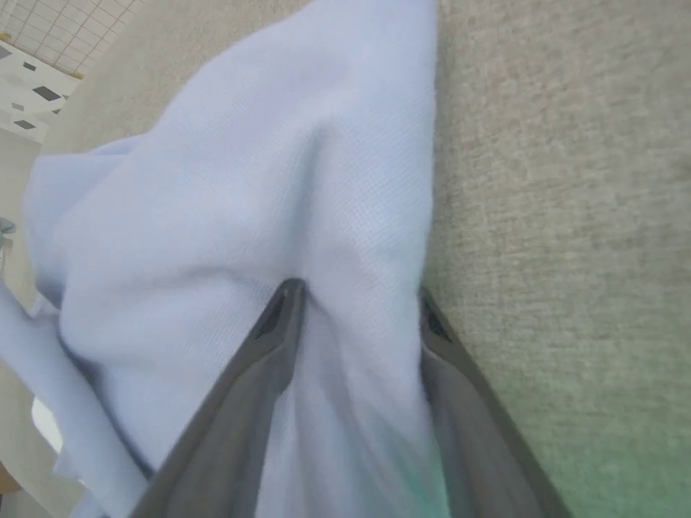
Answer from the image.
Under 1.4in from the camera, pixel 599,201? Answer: No.
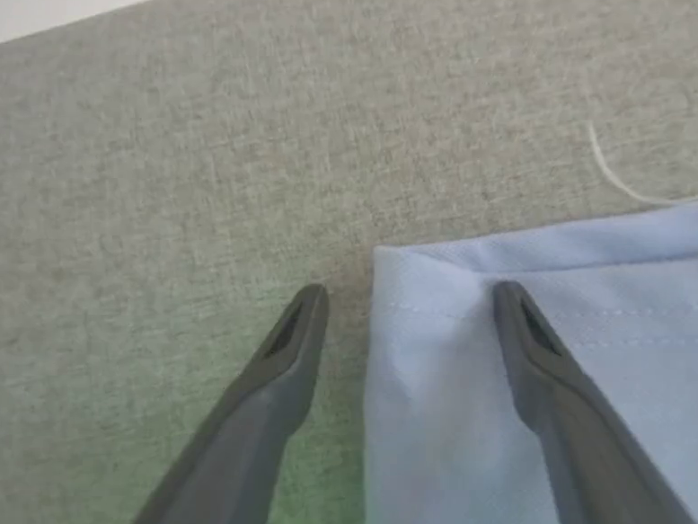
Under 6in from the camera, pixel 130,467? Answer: Yes.
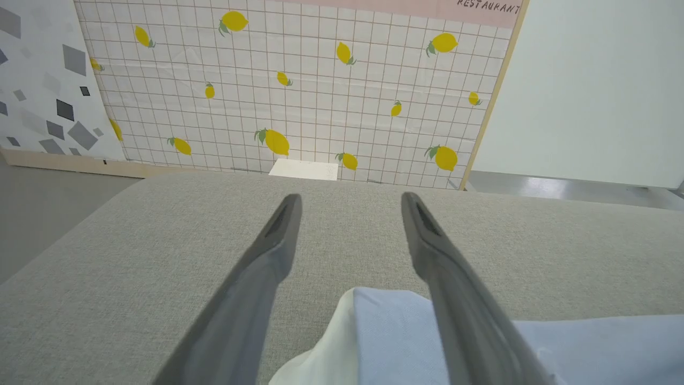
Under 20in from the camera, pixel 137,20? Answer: No.
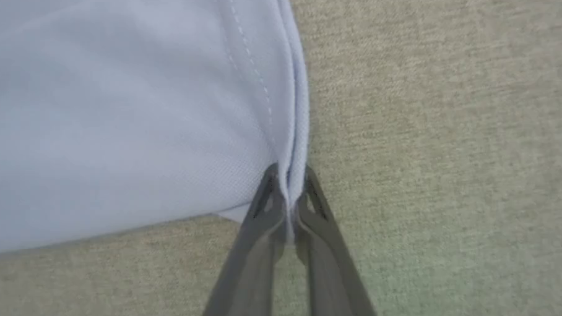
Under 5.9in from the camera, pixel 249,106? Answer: Yes.
